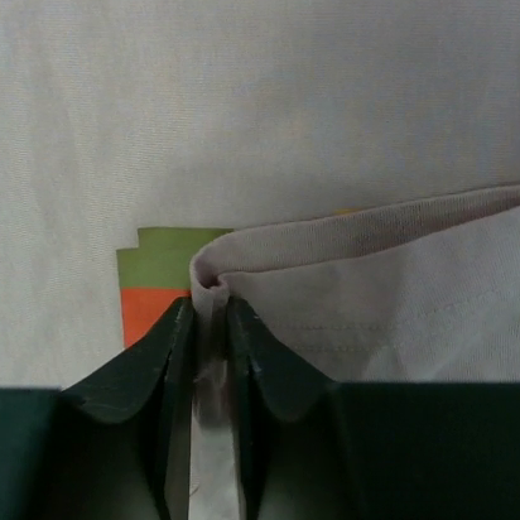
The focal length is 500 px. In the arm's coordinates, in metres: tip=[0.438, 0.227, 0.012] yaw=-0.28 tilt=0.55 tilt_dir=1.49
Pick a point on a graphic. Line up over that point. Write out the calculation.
Graphic: pixel (153, 269)
Where the gripper would land: (209, 308)
Gap right in the picture ≈ -0.018 m
Gap up in the picture ≈ 0.011 m
Picture right, in the arm's axes = (cos(yaw), sin(yaw)) = (cos(-0.28), sin(-0.28)) = (0.961, -0.276)
Picture up, in the arm's axes = (-sin(yaw), cos(yaw)) = (0.276, 0.961)
Move = gap right × picture right + gap up × picture up = -0.018 × (0.961, -0.276) + 0.011 × (0.276, 0.961) = (-0.014, 0.016) m
New position = tip + move = (0.438, 0.227) + (-0.014, 0.016) = (0.424, 0.243) m
Length of the move = √((-0.014)² + 0.016²) = 0.021 m
Already lined up (within 0.02 m)? 0.021 ≥ 0.02, so no
